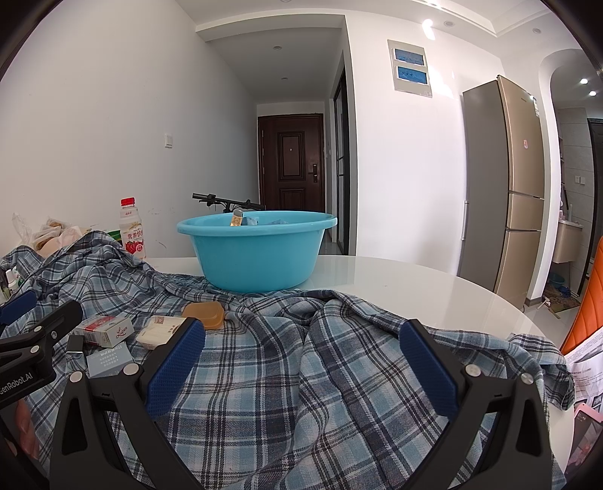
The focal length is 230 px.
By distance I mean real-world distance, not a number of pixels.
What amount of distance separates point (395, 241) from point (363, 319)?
1.524m

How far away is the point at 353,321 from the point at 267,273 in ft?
0.502

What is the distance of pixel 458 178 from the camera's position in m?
1.447

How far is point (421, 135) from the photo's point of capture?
4.503 feet

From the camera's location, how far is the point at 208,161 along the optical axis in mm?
1942

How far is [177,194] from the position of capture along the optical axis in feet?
4.703

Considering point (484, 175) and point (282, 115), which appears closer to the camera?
point (484, 175)

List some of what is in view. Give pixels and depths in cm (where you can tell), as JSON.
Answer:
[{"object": "soap bar", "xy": [203, 314], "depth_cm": 28.9}, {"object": "orange chair", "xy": [588, 301]}, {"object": "white table", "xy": [414, 279], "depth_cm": 43.7}, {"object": "phone", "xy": [583, 433]}]

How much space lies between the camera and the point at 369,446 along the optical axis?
127 mm

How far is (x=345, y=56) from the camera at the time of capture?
136.8 centimetres

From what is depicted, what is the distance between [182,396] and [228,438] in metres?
0.068

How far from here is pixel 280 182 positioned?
4.159 metres

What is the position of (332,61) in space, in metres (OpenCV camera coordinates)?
(0.382, -2.290, 2.054)

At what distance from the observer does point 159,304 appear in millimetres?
347

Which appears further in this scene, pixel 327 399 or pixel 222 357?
pixel 222 357

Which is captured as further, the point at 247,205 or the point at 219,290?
the point at 247,205

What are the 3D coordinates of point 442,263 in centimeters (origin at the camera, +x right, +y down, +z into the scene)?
(118.4, 8.7, 167.4)

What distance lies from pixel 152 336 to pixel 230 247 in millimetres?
166
